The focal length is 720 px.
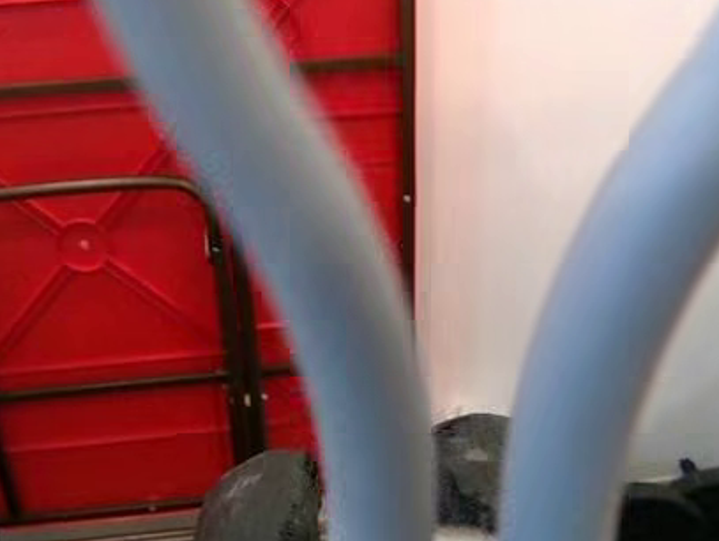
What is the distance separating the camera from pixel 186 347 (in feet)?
3.124

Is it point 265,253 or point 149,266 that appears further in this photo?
point 149,266

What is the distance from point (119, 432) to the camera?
0.985 m

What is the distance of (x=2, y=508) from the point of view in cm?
99.5

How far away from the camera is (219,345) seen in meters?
0.957

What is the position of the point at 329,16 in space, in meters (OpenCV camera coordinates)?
(-0.034, -0.289, 0.799)

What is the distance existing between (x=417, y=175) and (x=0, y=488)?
0.722 m

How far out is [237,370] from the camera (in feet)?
3.099

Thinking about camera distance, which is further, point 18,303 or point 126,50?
point 18,303

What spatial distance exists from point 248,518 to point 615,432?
4.0 cm

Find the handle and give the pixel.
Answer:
(257, 202)

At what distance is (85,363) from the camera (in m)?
0.935

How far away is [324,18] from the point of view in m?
0.799

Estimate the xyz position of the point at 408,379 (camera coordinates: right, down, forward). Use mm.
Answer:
(3, 8, 53)

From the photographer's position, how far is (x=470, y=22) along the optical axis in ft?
2.816

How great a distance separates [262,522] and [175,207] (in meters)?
0.827

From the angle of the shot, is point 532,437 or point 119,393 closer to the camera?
point 532,437

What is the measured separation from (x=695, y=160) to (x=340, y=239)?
0.87 inches
